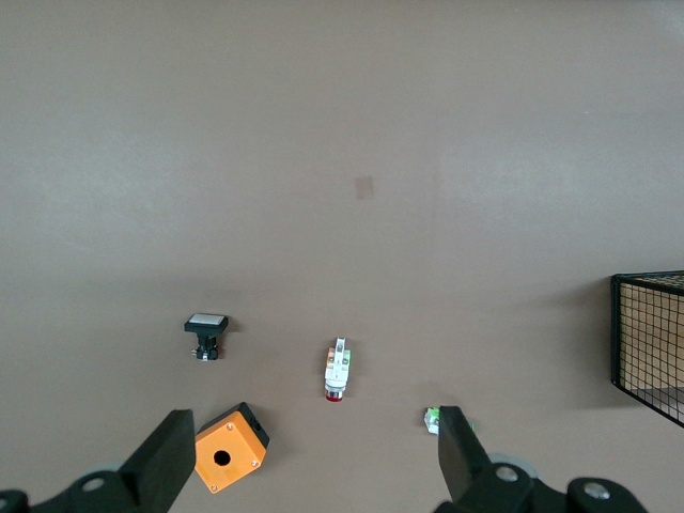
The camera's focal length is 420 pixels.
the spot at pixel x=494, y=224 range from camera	559 mm
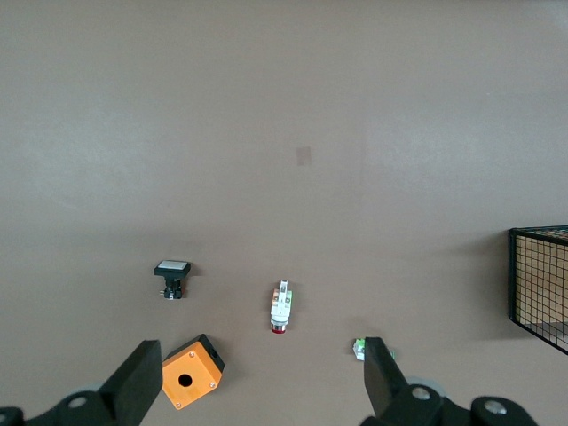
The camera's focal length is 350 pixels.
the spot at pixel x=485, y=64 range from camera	538 mm
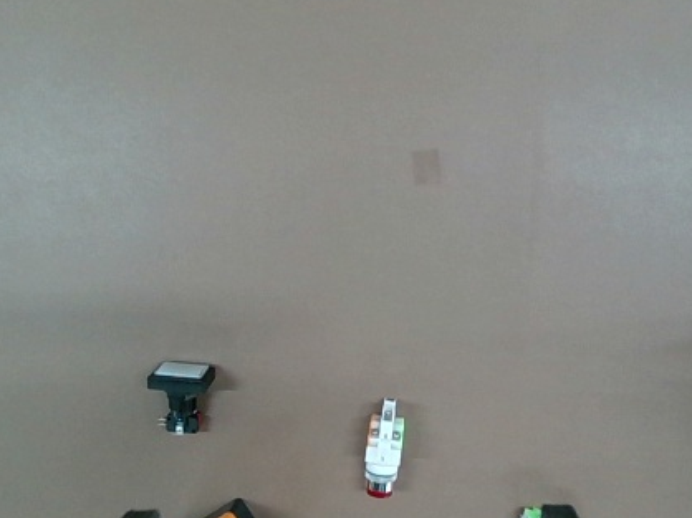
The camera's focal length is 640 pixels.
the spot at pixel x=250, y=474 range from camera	590 mm
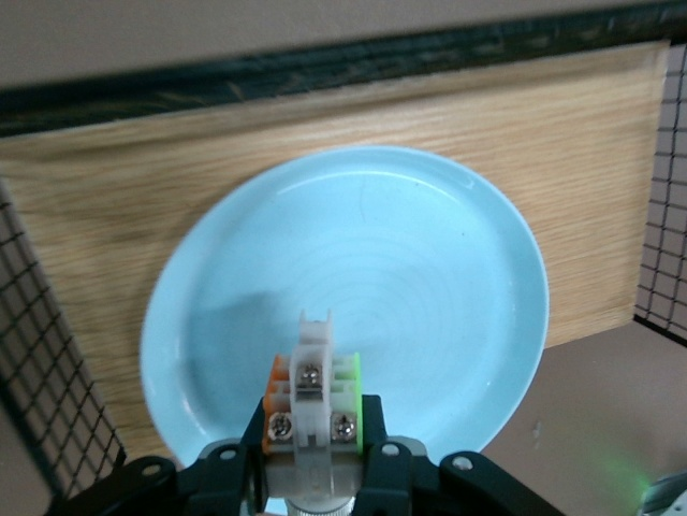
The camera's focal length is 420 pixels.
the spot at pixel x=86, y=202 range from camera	155 mm
